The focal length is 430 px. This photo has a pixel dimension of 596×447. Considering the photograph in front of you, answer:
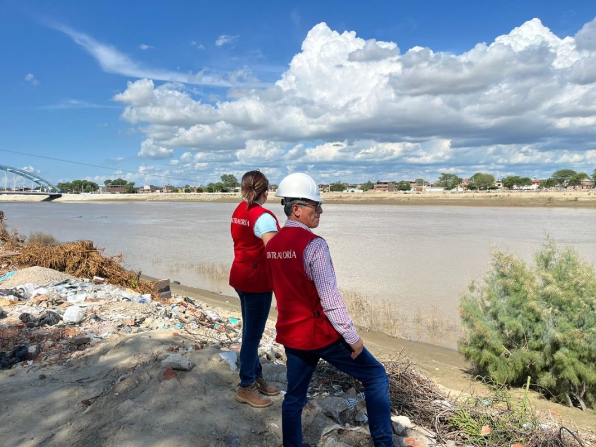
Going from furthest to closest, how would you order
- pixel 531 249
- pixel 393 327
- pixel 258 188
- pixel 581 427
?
pixel 531 249, pixel 393 327, pixel 581 427, pixel 258 188

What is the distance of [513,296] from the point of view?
6195 mm

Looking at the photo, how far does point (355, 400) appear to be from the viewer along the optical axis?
360 cm

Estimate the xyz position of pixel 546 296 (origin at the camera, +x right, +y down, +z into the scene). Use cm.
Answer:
(343, 100, 600)

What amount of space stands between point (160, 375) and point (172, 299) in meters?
5.27

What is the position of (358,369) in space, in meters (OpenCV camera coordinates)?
(0.38, 0.91, 2.70)

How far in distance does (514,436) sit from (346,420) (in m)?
1.24

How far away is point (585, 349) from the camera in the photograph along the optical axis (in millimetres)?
5527

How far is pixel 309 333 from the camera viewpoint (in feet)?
8.54

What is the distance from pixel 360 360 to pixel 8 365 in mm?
4203

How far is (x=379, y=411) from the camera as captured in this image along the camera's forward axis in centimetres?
273

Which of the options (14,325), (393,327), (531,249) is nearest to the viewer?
(14,325)

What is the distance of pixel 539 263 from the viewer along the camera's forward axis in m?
6.42

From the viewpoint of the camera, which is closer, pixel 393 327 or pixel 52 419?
pixel 52 419

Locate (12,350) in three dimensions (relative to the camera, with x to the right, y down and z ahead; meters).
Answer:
(-3.33, 1.49, 5.06)

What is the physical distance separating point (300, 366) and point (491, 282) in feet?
15.8

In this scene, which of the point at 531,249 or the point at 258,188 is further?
the point at 531,249

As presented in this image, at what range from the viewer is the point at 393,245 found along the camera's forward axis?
859 inches

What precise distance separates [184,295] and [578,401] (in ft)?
26.7

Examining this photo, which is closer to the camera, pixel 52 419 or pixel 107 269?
pixel 52 419

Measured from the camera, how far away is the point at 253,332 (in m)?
3.53

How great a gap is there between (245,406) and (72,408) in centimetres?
151

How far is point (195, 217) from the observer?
43906mm
